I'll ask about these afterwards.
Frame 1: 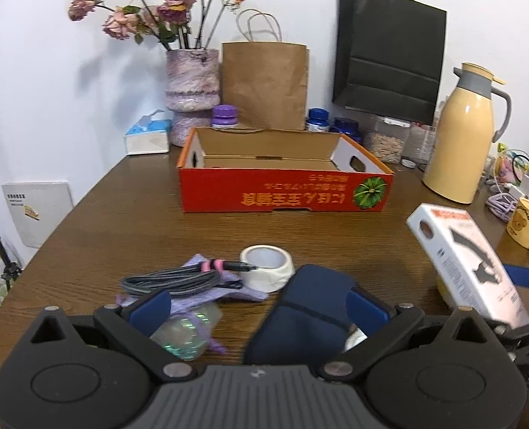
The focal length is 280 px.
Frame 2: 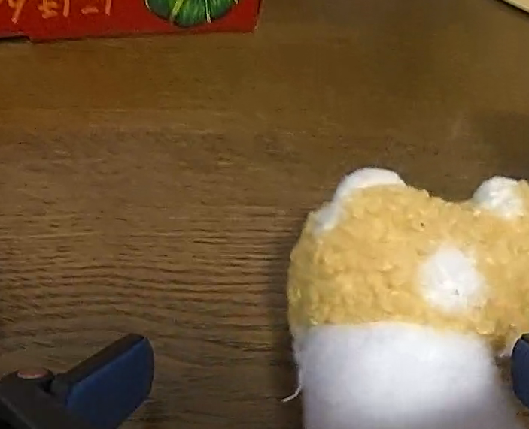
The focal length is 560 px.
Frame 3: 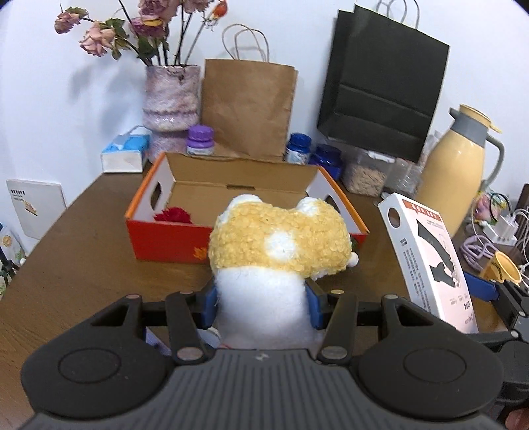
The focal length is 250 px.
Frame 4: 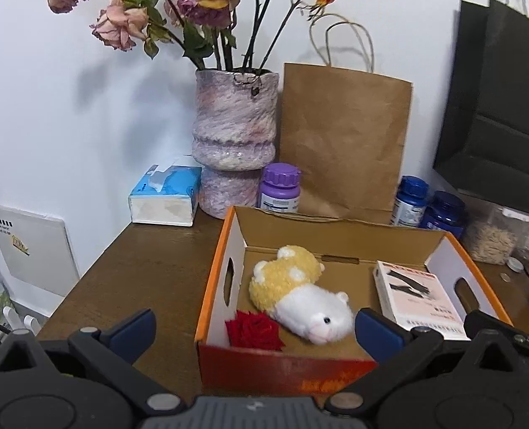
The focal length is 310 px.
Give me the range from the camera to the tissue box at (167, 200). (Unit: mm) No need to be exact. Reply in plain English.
The depth is 459mm.
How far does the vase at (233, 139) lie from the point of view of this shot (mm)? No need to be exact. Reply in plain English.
It's roughly 429mm from the lens.
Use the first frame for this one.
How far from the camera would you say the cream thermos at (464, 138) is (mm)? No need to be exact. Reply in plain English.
The camera is 448mm from the cream thermos at (464, 138).
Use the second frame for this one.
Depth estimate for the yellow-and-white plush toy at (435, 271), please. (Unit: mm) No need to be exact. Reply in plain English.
About 138mm.
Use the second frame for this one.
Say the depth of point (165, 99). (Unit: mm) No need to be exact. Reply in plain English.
About 266mm from the camera.
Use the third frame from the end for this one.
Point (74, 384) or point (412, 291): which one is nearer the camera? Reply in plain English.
Point (74, 384) is closer.
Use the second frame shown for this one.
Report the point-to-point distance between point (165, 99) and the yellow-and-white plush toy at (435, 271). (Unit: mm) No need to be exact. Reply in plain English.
Best guess: 172mm.
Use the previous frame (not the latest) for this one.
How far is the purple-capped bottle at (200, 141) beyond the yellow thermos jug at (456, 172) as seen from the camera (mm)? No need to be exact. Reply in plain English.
Something like 137mm.
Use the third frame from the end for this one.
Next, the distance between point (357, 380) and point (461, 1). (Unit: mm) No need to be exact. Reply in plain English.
About 348mm apart.
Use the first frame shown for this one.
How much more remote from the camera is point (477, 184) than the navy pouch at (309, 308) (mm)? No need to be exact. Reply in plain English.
271mm more distance.
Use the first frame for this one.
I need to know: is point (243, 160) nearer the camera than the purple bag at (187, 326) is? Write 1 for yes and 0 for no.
0
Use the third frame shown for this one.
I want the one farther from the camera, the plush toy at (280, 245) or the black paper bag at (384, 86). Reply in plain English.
The black paper bag, it's more distant.
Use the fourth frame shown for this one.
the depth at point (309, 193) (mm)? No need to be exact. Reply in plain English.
515mm or so.
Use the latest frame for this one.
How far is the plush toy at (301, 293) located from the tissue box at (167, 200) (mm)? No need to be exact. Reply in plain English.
Around 261mm.
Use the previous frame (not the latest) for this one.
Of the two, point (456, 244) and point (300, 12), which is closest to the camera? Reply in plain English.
Going with point (300, 12).
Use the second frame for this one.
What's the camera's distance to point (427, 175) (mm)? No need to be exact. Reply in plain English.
Looks like 248mm.
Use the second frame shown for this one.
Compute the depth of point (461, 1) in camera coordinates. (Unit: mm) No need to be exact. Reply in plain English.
Approximately 384mm.
